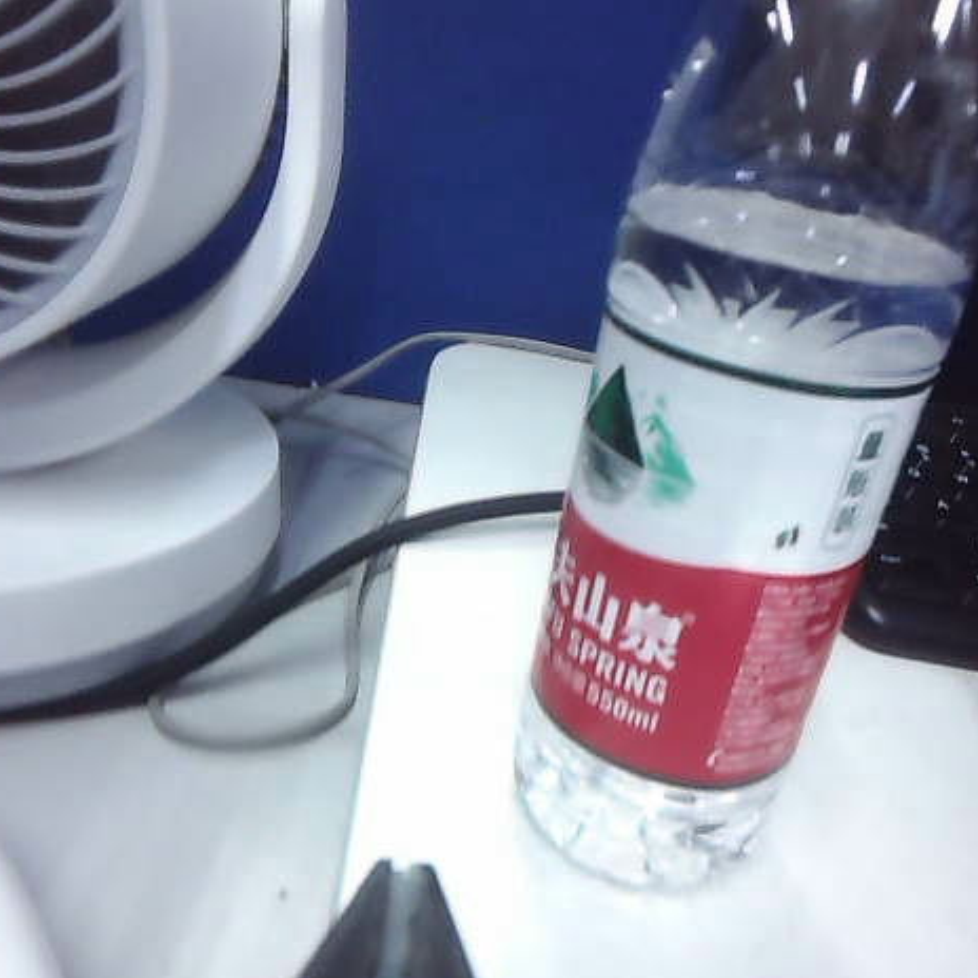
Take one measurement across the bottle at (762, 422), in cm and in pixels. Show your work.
True size: about 5.8 cm
Endpoints: (591, 385), (903, 454)
Apparent size = sqrt((903 - 591)^2 + (454 - 385)^2) = 320 px
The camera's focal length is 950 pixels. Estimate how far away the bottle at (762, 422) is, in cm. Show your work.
Distance = focal length * true size / apparent size = 950 * 5.8 / 320 = 17.2 cm
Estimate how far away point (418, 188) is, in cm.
51.0
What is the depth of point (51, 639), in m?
0.294
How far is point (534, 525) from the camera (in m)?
0.345
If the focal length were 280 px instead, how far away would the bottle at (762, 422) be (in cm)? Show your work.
Distance = focal length * true size / apparent size = 280 * 5.8 / 320 = 5.1 cm
